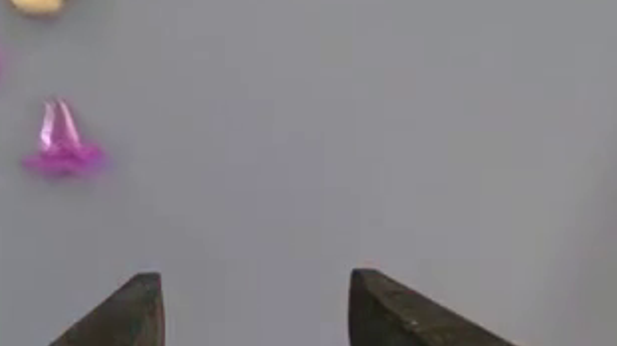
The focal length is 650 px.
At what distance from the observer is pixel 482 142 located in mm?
214

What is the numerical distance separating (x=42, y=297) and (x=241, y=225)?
0.201ft

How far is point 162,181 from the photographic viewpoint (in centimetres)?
18.5

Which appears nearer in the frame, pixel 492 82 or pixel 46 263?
pixel 46 263

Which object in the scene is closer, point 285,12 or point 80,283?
point 80,283

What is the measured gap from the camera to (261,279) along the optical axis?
0.192m

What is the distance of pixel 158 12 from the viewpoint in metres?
0.187

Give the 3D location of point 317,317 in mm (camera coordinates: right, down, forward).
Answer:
(2, 43, 196)

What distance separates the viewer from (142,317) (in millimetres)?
82

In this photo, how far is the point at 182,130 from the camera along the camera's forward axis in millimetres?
187

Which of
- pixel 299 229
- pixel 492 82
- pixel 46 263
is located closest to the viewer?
pixel 46 263

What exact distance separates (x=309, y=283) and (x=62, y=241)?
0.242ft

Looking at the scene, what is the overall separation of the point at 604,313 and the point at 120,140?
16.2 centimetres

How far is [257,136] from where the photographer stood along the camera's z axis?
0.635 ft

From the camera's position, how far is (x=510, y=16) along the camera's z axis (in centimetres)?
21.9

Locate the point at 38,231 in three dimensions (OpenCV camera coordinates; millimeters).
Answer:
(-77, 17, 174)

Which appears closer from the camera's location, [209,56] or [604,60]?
[209,56]

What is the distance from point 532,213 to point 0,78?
16.7 centimetres

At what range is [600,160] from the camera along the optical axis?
0.225 m

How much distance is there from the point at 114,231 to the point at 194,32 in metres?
0.063

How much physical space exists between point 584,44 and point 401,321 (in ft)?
0.554

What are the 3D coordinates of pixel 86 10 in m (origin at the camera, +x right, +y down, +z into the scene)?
(-0.064, -0.047, 0.181)

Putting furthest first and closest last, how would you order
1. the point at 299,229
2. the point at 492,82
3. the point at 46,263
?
the point at 492,82
the point at 299,229
the point at 46,263
